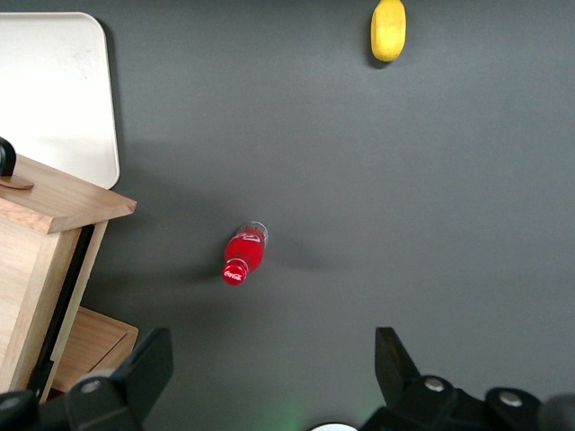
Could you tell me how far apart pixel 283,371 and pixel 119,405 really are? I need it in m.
Around 0.603 m.
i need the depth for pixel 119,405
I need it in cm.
That's 8.4 cm.
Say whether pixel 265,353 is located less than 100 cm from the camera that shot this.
yes
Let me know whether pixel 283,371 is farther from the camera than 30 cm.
yes
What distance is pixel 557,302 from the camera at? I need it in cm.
That's 62.1 cm.
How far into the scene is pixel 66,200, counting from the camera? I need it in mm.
Estimated at 308 mm.
